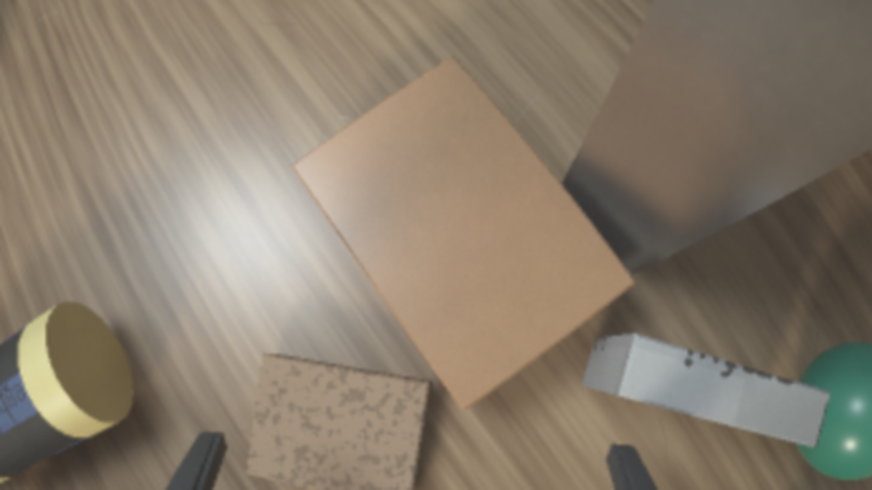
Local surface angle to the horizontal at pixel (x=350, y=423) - 0 degrees
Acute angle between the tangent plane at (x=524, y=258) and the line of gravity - 90 degrees
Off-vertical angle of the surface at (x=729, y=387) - 90 degrees
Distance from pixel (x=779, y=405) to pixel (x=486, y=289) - 9 centimeters
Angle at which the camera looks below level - 78 degrees
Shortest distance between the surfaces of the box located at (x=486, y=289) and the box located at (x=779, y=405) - 1 centimeter
